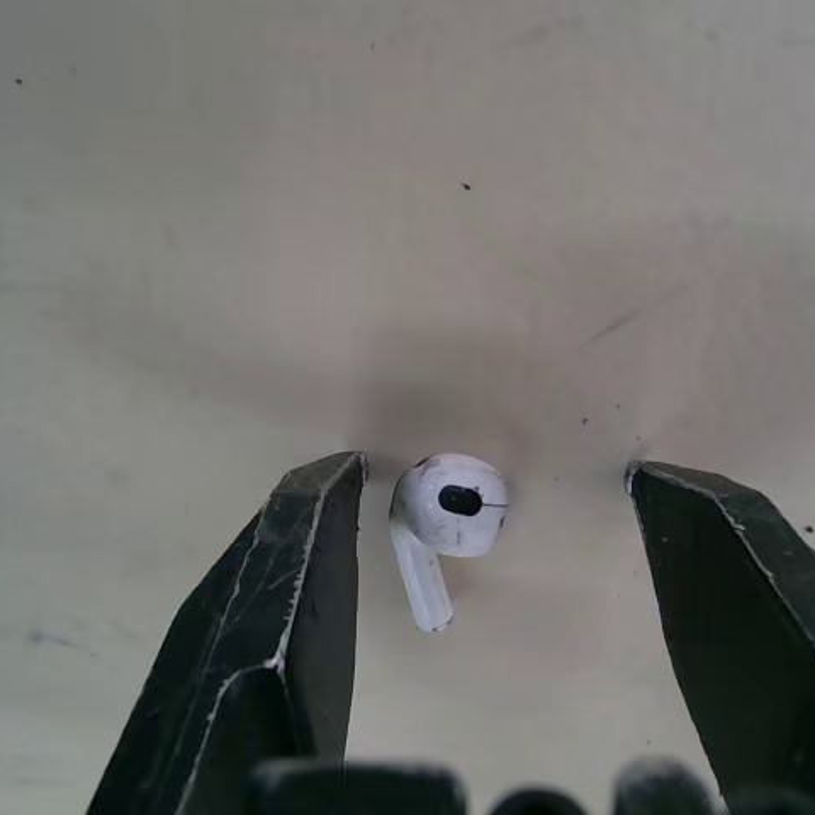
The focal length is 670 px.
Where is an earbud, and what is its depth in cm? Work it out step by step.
Pixel: (449, 503)
Endpoints: (406, 590), (472, 459)
Apparent size = √((472 − 406)² + (590 − 459)²) = 147 px
Actual size ≈ 2.3 cm
Distance from the camera = focal length × actual size ÷ apparent size = 670 × 2.3 ÷ 147 = 10.5 cm
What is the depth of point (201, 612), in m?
0.066
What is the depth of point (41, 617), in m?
0.108
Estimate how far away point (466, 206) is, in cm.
8.8
